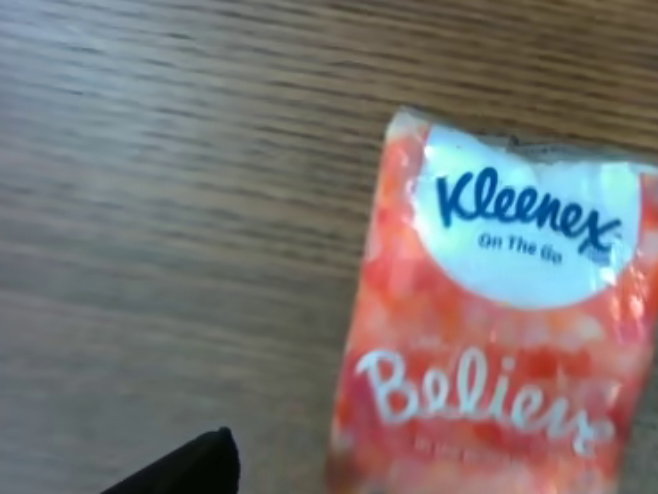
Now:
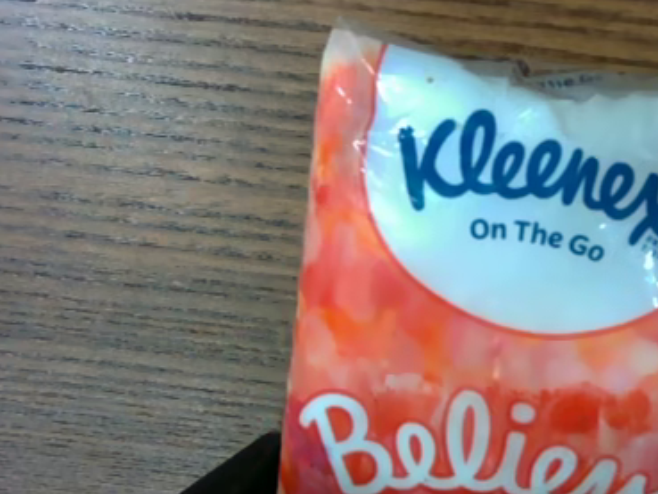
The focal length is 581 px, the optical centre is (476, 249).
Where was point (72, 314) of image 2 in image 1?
[166, 294]
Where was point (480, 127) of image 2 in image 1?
[488, 177]
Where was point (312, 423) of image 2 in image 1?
[365, 371]
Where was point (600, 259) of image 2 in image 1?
[559, 262]
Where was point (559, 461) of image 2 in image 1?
[530, 397]
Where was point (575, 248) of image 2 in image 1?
[544, 255]
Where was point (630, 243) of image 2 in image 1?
[579, 253]
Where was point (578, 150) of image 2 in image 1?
[547, 194]
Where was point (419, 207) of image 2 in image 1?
[447, 226]
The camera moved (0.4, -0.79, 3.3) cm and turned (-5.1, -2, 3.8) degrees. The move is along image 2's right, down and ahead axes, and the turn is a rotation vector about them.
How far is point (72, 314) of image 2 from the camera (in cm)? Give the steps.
Same point in image 1: (166, 294)
Lens distortion: small
With the camera's turn undone = (166, 294) rotated by (5.1, 2, -3.8) degrees = (195, 261)
Parallax in x = 195 − 72 = 123 px
Pixels from centre = 195 − 476 = -281 px
Depth = (focal length × move right − pixels from centre × move ahead) / parallax = (581 × 0.4 − (-281) × 3.3) / 123 = (232.4 − (-927.3)) / 123 = 1159.7 / 123 = 9.4 cm
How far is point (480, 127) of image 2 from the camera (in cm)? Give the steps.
Same point in image 1: (488, 177)
Lens distortion: small
With the camera's turn undone = (488, 177) rotated by (5.1, 2, -3.8) degrees = (502, 122)
Parallax in x = 502 − 480 = 22 px
Pixels from centre = 502 − 476 = 26 px
Depth = (focal length × move right − pixels from centre × move ahead) / parallax = (581 × 0.4 − 26 × 3.3) / 22 = (232.4 − 85.8) / 22 = 146.6 / 22 = 6.7 cm
